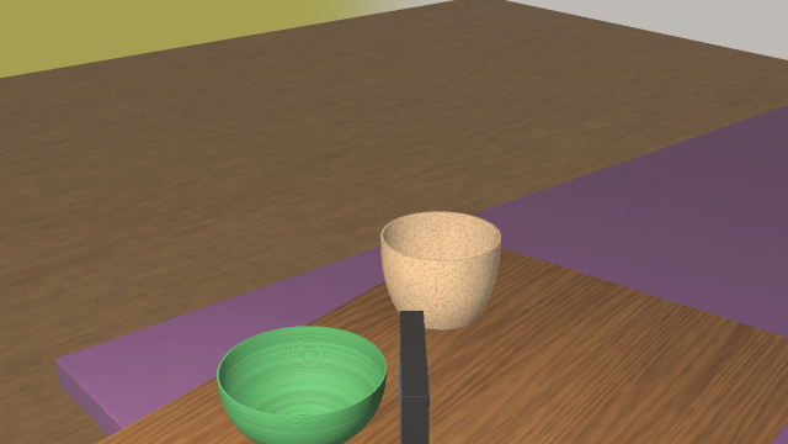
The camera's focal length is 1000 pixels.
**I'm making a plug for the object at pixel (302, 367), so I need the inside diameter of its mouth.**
13 centimetres

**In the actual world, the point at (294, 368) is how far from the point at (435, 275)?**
16 centimetres

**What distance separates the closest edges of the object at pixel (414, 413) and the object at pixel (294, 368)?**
1 centimetre

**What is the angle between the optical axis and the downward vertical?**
66 deg

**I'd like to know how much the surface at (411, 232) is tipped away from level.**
87 deg

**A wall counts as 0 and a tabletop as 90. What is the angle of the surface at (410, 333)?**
90 deg

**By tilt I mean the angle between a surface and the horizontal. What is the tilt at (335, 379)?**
51 deg

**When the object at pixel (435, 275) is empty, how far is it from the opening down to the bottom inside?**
7 centimetres

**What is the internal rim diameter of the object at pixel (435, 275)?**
11 centimetres

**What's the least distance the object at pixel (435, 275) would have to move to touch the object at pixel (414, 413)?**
11 centimetres

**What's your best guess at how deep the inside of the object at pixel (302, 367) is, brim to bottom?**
6 centimetres

